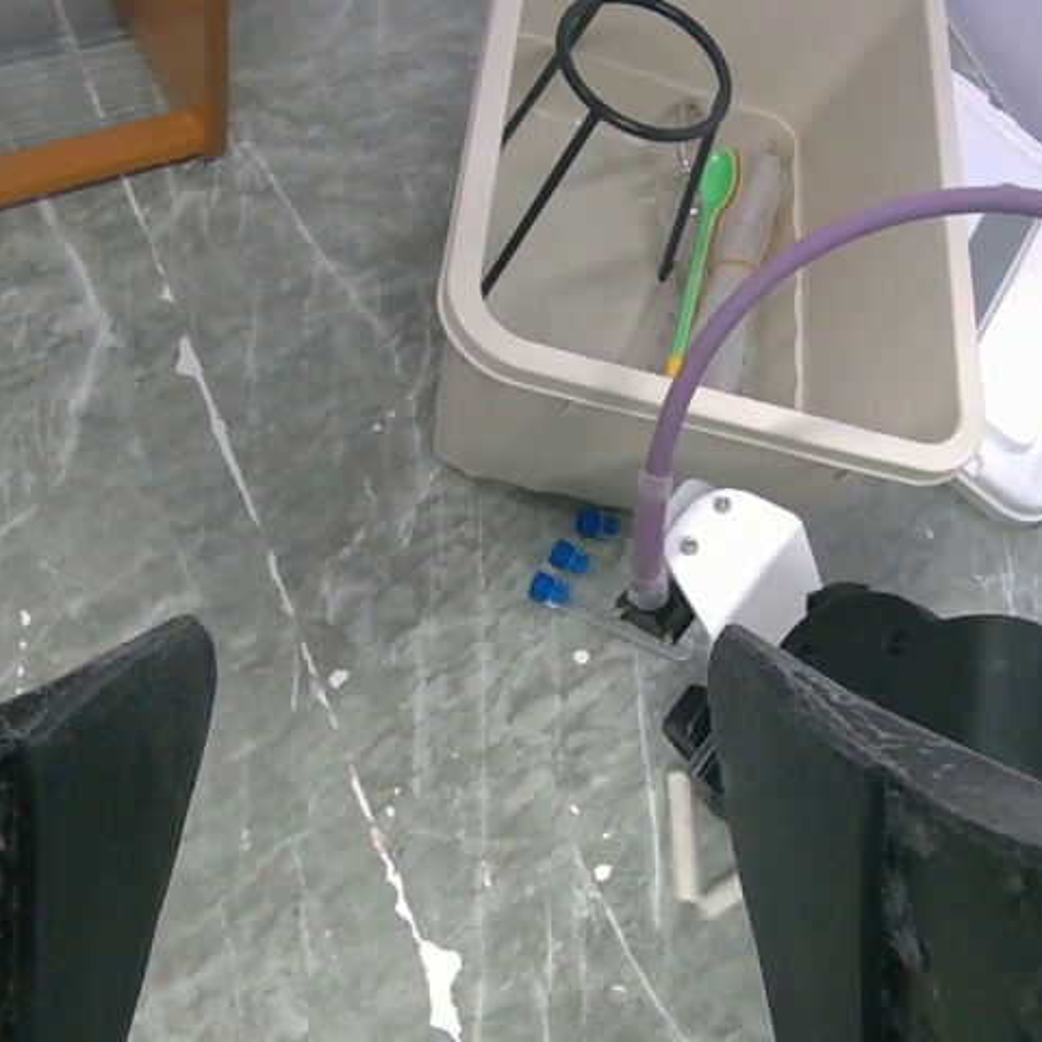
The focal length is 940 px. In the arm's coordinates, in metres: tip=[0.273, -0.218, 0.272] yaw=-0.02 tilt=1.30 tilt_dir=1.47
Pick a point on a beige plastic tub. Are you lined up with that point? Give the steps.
Beige plastic tub: at (867, 400)
Where the gripper would land if it went straight down: (303, 812)
Offset right in the picture ≈ 0.225 m
Offset up in the picture ≈ 0.177 m
Picture right, in the arm's axes = (cos(yaw), sin(yaw)) = (cos(-0.02), sin(-0.02)) = (1.000, -0.020)
Picture up, in the arm's axes = (-sin(yaw), cos(yaw)) = (0.020, 1.000)
Move = offset right · picture right + offset up · picture up = 0.225 · (1.000, -0.020) + 0.177 · (0.020, 1.000) = (0.229, 0.172) m
Target = tip + move = (0.273, -0.218) + (0.229, 0.172) = (0.502, -0.046) m
Distance to move = √(0.229² + 0.172²) = 0.286 m
Lined up (within 0.02 m)? 0.286 ≥ 0.02, so no
